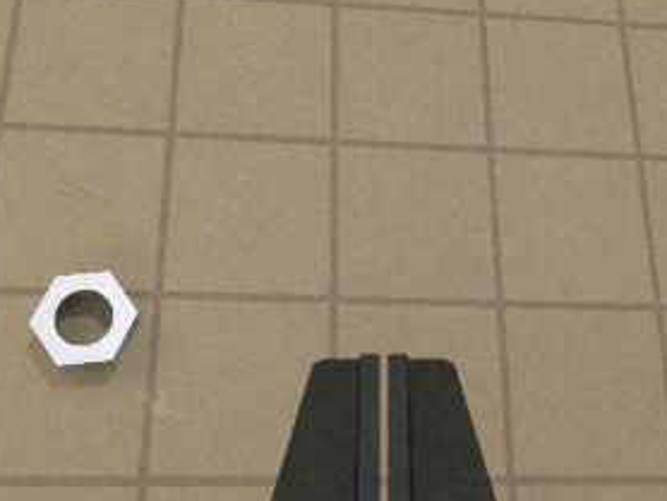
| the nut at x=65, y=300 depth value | 19.1 cm |
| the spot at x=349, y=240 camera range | 20.6 cm |
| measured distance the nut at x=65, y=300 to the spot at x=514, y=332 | 8.6 cm |
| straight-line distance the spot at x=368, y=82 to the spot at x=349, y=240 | 3.6 cm |
